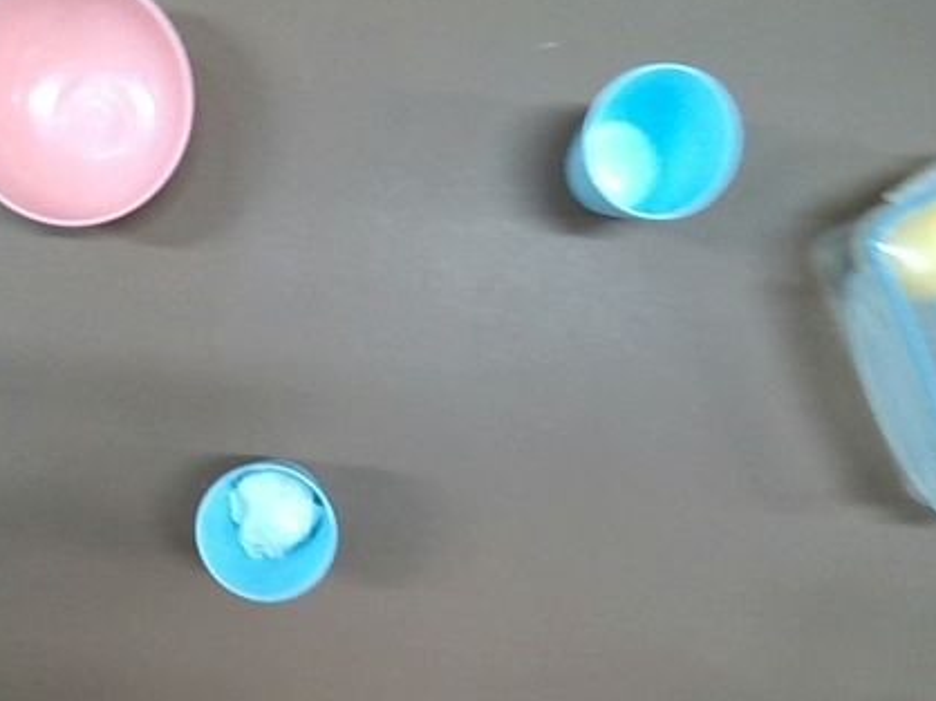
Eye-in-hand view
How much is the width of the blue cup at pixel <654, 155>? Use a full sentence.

In reality, the blue cup at pixel <654, 155> is 8.2 centimeters wide.

